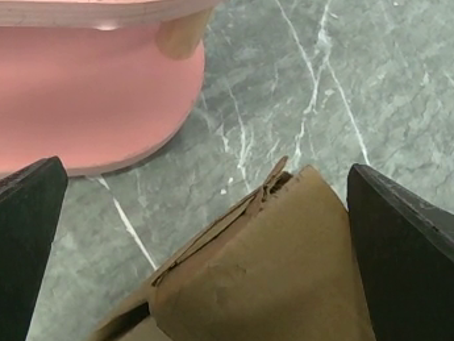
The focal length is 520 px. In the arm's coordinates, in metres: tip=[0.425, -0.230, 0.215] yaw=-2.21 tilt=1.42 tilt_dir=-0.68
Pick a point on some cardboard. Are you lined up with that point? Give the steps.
Cardboard: pixel (246, 333)
Going straight down, the gripper lands at: (124, 299)
Offset right in the picture ≈ 0.021 m
Offset up in the picture ≈ -0.039 m
Picture right, in the arm's axes = (cos(yaw), sin(yaw)) = (cos(-2.21), sin(-2.21)) = (-0.597, -0.803)
Picture up, in the arm's axes = (-sin(yaw), cos(yaw)) = (0.803, -0.597)
Move = offset right × picture right + offset up × picture up = 0.021 × (-0.597, -0.803) + (-0.039) × (0.803, -0.597) = (-0.044, 0.006) m
Goal = tip + move = (0.425, -0.230) + (-0.044, 0.006) = (0.381, -0.224) m
Distance to move = √((-0.044)² + 0.006²) = 0.044 m
Lined up (within 0.02 m)? 0.044 ≥ 0.02, so no
